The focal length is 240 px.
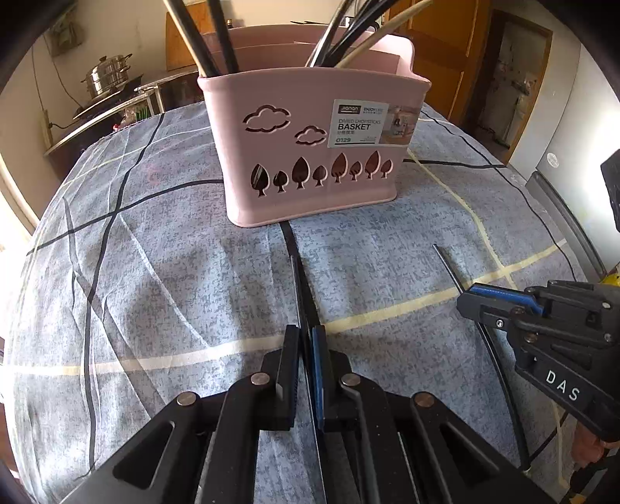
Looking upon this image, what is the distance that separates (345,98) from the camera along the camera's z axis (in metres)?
0.109

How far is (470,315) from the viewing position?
126 mm

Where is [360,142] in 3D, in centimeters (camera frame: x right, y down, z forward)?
(3.6, -8.6, 14.1)

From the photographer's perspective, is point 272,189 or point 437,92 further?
point 437,92

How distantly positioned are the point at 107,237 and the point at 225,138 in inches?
5.90

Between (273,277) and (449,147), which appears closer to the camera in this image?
(273,277)

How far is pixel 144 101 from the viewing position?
2.247ft

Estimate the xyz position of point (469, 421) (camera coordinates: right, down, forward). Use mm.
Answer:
(97, 90, 97)

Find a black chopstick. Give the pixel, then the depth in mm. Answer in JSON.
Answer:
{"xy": [301, 283], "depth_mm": 144}

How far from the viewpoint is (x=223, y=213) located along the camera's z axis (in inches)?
6.90

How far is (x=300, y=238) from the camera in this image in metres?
0.162

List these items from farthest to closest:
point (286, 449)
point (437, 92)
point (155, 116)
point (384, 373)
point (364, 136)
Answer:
point (437, 92) > point (155, 116) > point (364, 136) > point (384, 373) > point (286, 449)

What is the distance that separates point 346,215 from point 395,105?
0.298 feet

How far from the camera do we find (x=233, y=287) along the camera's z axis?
14.0cm

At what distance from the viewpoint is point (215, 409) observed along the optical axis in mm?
68

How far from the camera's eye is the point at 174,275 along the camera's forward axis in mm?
142

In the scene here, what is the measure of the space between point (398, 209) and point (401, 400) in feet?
0.506

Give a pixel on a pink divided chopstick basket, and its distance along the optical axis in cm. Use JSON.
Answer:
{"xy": [310, 155], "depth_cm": 14.1}

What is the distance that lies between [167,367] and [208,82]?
15.4 cm

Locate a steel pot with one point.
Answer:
[107, 76]
